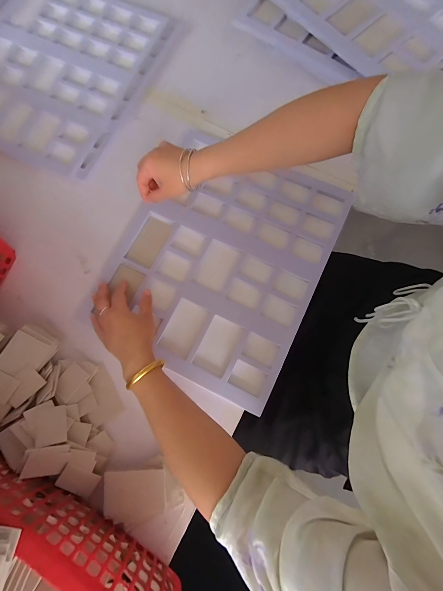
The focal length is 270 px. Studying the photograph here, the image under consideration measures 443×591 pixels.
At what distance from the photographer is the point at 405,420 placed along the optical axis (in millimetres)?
248

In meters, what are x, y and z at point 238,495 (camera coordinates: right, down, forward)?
(0.016, 0.195, 0.256)

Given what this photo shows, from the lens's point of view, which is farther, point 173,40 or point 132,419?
point 173,40

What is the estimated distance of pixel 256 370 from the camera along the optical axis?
0.433 metres

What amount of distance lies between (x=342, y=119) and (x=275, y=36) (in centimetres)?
37.6

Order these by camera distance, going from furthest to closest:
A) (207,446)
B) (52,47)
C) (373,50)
(52,47), (373,50), (207,446)

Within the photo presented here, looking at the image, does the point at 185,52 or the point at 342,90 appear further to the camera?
the point at 185,52

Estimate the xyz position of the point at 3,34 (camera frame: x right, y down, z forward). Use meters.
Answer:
(-0.458, -0.547, 0.563)

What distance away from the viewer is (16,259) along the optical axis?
0.472 metres

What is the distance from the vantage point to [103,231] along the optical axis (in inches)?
19.94

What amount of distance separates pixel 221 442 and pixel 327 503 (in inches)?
4.59

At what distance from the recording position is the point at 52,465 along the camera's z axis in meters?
0.361

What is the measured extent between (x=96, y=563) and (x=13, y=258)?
1.540 ft

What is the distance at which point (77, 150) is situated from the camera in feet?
1.722

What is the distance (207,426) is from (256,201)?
39.7cm

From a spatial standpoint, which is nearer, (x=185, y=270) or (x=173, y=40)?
(x=185, y=270)

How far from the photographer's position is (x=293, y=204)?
0.507 metres

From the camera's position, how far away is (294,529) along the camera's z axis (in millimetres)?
220

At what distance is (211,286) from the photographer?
1.522ft

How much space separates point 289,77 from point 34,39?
53.5 centimetres

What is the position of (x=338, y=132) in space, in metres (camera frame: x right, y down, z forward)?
(0.135, -0.187, 0.317)

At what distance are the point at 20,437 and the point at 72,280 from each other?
0.254 m

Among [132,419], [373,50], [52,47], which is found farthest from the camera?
[52,47]
